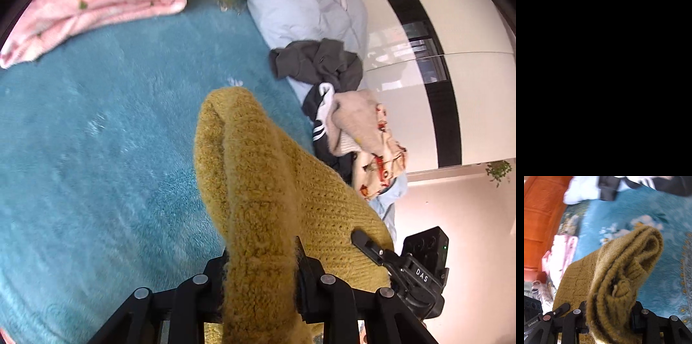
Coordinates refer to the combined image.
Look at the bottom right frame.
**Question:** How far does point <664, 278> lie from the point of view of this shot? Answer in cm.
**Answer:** 18.6 cm

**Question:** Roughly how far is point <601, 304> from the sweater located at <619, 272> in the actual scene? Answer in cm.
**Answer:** 3.1 cm

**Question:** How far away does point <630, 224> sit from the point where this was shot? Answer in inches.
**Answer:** 11.1 in

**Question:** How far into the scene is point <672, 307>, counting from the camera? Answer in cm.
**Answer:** 15.8 cm

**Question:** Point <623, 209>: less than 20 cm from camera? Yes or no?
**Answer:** No

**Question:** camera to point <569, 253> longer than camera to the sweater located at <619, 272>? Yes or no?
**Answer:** Yes

